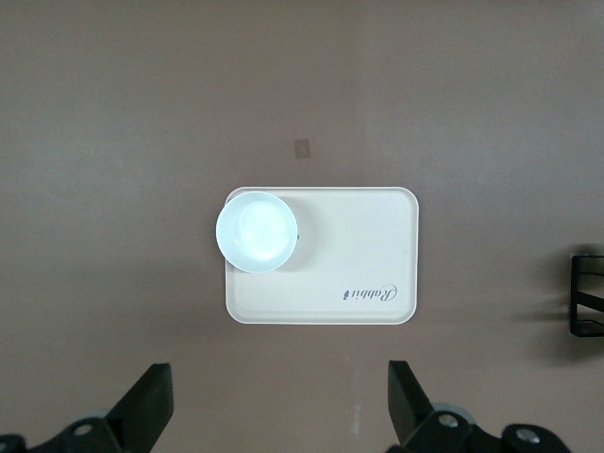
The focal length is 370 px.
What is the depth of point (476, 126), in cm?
57.0
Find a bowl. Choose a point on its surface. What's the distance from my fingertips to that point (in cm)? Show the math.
Where the fingertips would meet: at (281, 368), depth ≈ 16.4 cm
Bowl: at (257, 226), depth ≈ 56.9 cm
Ahead = object depth - fingertip depth = 56.9 - 16.4 = 40.5 cm
Right of the fingertips ≈ -6.4 cm
Down from the fingertips ≈ -6.8 cm
Total distance = √(ahead² + right² + down²) = √(40.5² + (-6.4)² + (-6.8)²) = 41.6 cm
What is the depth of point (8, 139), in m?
0.584
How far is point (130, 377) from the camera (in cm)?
60.8
